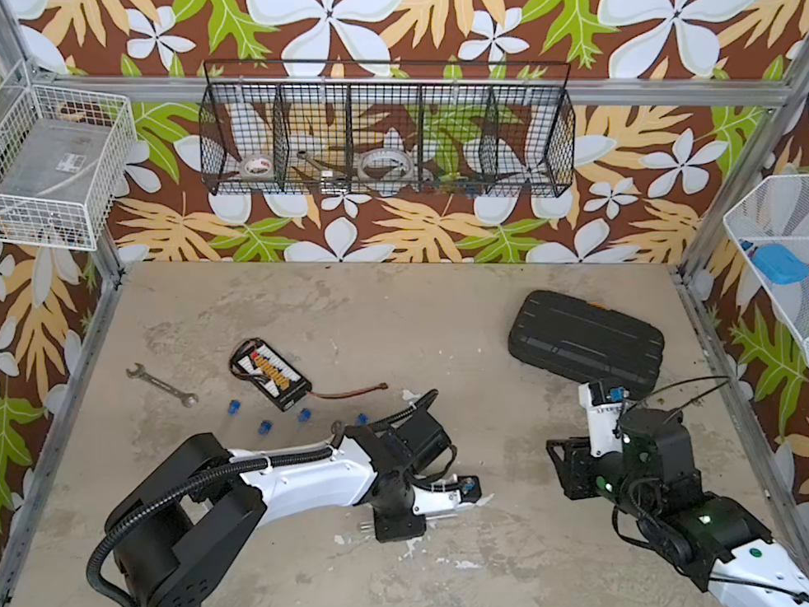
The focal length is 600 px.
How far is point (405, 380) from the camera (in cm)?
104.6
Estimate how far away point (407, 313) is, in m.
1.165
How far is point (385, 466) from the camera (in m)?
0.649
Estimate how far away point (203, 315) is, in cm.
115.3
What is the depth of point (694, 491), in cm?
62.2
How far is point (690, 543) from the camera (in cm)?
57.2
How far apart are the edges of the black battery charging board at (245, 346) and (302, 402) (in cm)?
14.6
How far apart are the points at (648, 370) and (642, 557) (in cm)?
29.9
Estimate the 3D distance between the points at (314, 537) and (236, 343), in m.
0.384
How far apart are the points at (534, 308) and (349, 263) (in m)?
0.389
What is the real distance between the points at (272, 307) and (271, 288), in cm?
5.2
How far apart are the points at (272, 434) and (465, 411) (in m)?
0.326
